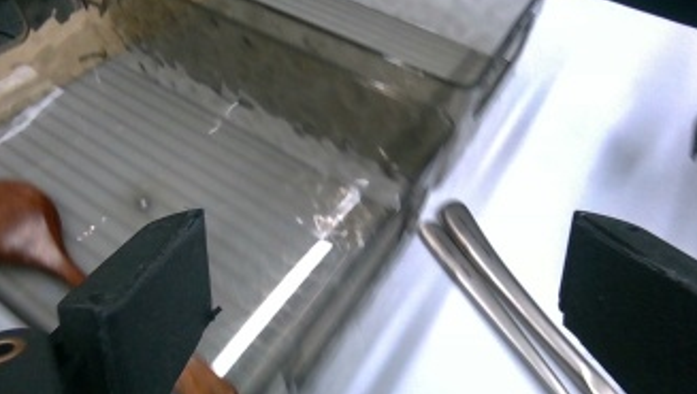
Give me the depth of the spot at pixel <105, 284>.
2.7 in.
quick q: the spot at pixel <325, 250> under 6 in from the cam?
No.
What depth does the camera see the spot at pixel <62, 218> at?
9.3 in.
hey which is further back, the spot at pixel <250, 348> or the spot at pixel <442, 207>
The spot at pixel <442, 207>.
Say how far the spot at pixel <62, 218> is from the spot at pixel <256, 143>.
4.3 in.
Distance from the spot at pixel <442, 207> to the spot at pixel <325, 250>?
2.8 in.
